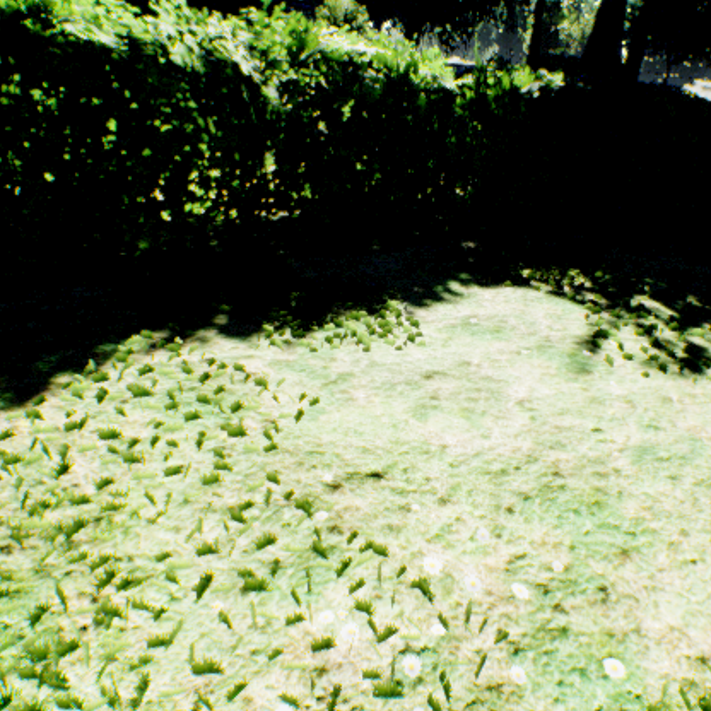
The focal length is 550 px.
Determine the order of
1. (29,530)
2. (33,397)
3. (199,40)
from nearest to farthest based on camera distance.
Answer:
(29,530) < (33,397) < (199,40)

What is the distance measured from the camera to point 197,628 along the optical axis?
7.67ft

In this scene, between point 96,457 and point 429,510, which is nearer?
point 429,510

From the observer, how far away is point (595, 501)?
9.66 ft

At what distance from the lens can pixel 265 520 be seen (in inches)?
109

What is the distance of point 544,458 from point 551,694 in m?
1.41

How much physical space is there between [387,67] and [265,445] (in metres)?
4.94

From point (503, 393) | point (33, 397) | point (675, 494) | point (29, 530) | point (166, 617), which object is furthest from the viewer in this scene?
point (503, 393)

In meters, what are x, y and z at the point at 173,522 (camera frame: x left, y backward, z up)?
(0.85, -2.81, -0.79)

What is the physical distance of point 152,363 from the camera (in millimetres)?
3981

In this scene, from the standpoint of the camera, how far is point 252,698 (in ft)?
6.91

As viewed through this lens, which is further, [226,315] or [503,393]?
[226,315]

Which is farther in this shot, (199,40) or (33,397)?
(199,40)

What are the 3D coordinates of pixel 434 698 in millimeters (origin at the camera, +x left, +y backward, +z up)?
(-308, -2072, -1259)

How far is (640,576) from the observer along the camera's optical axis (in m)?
2.56

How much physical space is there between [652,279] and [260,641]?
6.57m

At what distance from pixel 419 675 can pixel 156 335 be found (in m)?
3.12

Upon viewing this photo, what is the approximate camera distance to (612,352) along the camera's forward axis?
465 cm

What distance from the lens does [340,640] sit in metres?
2.26

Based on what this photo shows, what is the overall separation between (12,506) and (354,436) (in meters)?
1.71

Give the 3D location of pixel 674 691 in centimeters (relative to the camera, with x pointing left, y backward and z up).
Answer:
(-127, -210, -133)

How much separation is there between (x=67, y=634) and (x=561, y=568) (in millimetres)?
2082

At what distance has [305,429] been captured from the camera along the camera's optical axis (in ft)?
11.1
